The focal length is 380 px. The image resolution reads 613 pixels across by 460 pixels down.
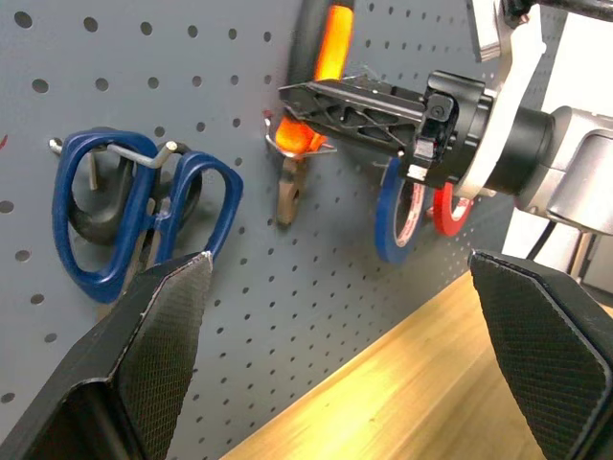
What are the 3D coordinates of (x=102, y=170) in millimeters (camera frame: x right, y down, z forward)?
(-94, -28, 173)

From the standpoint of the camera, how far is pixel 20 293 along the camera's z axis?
0.180 metres

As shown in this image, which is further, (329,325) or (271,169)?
(329,325)

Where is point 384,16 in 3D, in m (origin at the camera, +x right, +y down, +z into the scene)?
(0.059, -0.161, 0.280)

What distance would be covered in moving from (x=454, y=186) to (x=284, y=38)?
13.2 centimetres

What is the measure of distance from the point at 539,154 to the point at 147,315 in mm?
188

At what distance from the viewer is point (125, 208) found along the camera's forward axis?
0.531 ft

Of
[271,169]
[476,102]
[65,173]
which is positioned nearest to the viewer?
[65,173]

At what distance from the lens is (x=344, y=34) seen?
21.2cm

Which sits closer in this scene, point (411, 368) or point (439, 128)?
point (439, 128)

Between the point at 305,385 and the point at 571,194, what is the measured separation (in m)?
0.295

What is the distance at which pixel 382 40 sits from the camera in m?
0.287

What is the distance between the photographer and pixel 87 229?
163mm

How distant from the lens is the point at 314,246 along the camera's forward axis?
0.315m

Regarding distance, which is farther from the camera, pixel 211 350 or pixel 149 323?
pixel 211 350

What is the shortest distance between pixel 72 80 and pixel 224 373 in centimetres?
22.6

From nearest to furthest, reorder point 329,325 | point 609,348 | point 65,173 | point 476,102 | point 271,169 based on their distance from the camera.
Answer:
point 609,348, point 65,173, point 476,102, point 271,169, point 329,325

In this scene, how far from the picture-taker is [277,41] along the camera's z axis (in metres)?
0.223

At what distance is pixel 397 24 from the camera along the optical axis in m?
0.292

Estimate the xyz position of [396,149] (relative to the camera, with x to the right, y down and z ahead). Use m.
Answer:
(0.046, -0.042, 0.193)

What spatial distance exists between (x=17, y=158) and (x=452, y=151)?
19.5cm

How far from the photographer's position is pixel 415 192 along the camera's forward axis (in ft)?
1.167

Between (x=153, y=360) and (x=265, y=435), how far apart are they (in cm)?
29.5
